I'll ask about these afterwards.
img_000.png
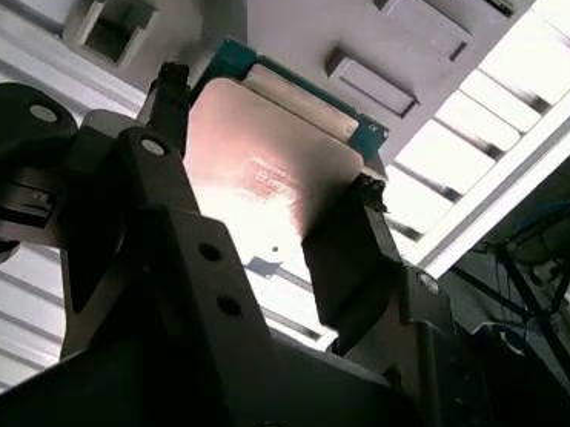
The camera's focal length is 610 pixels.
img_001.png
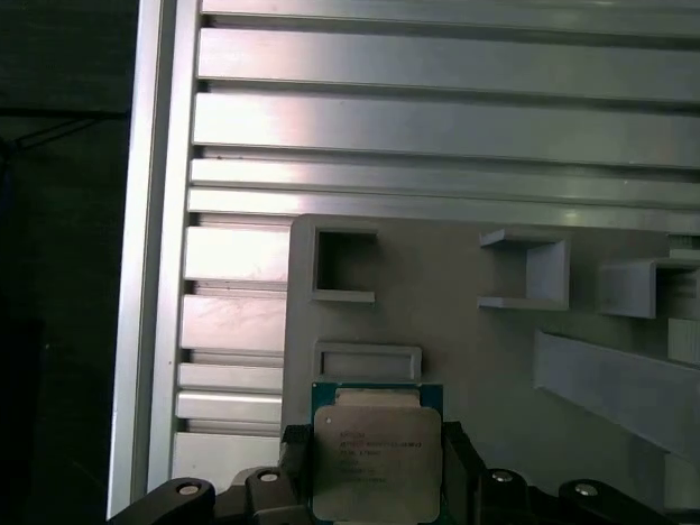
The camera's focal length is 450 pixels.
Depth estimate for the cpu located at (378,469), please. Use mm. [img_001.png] Approx. 147 mm
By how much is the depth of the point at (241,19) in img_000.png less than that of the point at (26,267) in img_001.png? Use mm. 847 mm
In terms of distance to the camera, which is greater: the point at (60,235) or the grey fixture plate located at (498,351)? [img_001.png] The point at (60,235)
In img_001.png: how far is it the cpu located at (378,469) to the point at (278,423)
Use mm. Approx. 121 mm
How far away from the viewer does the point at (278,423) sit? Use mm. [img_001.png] Approx. 254 mm
